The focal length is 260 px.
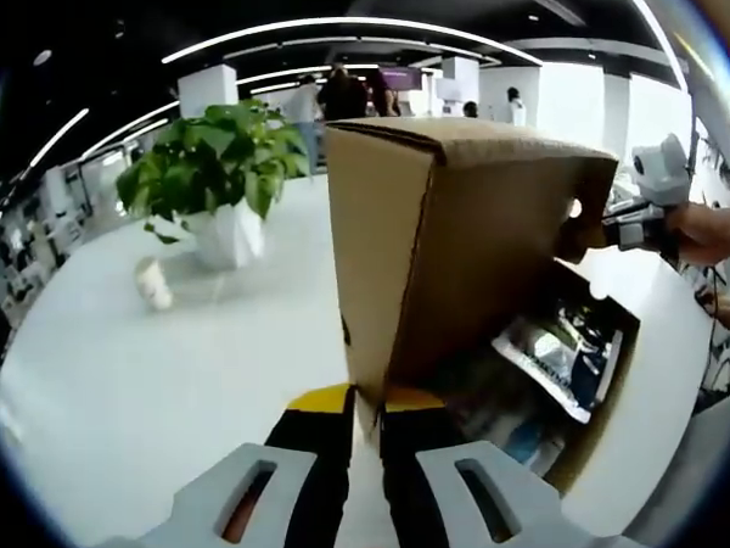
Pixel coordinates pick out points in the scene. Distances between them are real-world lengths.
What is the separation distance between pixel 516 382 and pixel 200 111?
5.76 meters

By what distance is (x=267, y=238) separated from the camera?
21.10 inches

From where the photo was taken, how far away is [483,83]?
461.7 centimetres

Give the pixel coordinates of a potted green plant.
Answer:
(218, 162)

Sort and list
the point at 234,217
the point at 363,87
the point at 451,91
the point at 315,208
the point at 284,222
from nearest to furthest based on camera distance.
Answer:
the point at 234,217 < the point at 284,222 < the point at 315,208 < the point at 363,87 < the point at 451,91

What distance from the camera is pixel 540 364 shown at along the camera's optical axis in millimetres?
177

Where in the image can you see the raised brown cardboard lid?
(455, 241)

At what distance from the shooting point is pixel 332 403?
0.300 ft

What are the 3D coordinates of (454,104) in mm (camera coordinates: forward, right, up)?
(3167, 1369, 2600)

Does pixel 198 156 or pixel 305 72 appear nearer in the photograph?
pixel 198 156

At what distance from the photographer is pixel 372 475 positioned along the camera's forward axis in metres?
0.17

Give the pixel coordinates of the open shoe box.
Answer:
[607,400]

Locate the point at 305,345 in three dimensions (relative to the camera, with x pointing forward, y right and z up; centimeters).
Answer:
(30.0, -7.2, -8.6)

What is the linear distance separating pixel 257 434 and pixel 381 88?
3.04 meters

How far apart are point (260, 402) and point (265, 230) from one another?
0.42 meters

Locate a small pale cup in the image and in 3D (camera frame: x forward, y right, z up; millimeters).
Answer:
[153, 284], at (327, -355, -18)

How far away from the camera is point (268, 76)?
4.48 meters

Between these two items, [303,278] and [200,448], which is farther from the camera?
[303,278]

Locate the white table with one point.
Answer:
(151,381)

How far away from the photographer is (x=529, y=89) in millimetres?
3709

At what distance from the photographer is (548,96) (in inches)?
134.84

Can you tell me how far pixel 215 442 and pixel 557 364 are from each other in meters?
0.34
